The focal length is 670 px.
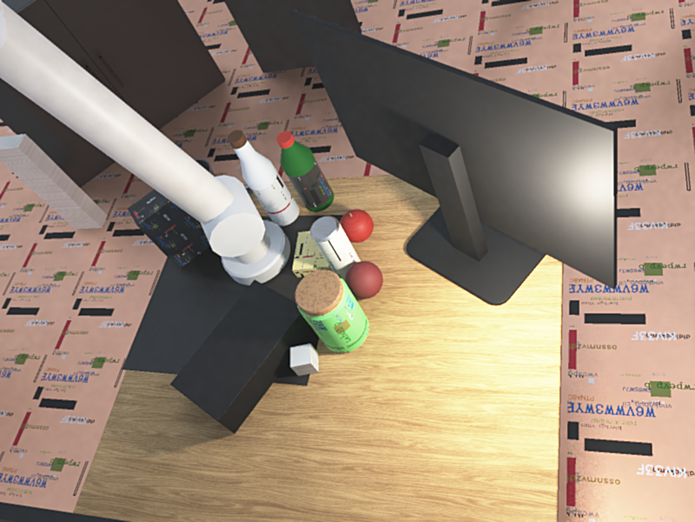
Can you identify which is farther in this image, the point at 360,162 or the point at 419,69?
the point at 360,162

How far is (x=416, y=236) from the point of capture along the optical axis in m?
1.215

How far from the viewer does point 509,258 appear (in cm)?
112.8

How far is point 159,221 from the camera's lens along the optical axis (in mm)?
1272

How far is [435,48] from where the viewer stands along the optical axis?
8.352ft

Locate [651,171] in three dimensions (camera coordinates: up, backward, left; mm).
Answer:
(259, -1952, -885)

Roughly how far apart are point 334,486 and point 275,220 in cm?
54.2

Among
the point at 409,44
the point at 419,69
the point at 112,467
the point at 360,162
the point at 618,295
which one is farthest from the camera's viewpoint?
the point at 409,44

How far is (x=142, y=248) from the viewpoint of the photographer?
8.076ft

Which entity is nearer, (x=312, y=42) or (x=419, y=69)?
(x=419, y=69)

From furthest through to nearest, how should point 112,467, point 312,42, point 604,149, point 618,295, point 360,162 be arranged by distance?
1. point 360,162
2. point 618,295
3. point 112,467
4. point 312,42
5. point 604,149

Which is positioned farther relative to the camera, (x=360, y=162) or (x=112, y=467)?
(x=360, y=162)

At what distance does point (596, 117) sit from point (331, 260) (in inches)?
52.70

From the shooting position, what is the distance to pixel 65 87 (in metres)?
0.890

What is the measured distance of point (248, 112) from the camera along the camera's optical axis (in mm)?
2693

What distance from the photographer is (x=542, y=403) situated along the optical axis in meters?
0.989

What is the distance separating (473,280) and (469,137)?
0.302 metres

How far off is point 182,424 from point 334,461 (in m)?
0.299

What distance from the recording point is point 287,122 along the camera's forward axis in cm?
258.5

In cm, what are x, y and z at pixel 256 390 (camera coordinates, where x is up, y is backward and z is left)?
(-21.6, -112.4, 15.2)

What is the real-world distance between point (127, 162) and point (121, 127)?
0.202ft

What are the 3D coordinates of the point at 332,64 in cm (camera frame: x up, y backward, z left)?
(30.0, -102.7, 2.3)

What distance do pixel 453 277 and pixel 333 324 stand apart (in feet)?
0.766
